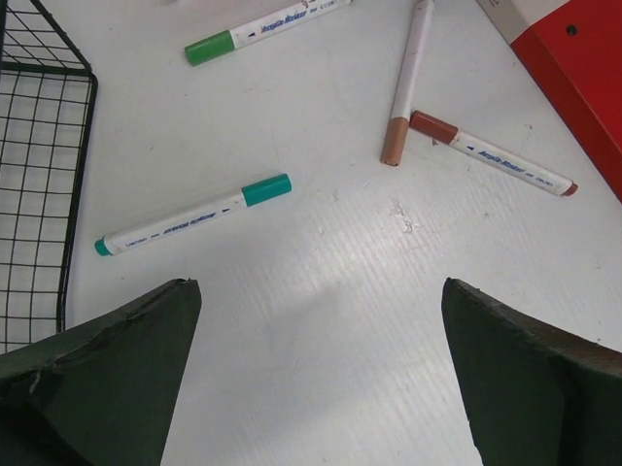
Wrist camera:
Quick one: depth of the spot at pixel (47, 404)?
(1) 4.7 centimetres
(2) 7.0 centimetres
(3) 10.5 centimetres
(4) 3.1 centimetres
(2)
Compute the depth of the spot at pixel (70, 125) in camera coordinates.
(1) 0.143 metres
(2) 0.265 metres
(2)
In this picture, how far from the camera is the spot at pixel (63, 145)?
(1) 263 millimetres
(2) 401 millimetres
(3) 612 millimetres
(1)
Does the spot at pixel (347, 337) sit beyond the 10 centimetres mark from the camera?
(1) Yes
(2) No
(1)
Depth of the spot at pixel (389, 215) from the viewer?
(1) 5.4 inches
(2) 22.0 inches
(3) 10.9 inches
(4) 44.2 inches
(3)
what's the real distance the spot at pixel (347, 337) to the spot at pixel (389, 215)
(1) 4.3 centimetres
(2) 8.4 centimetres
(2)
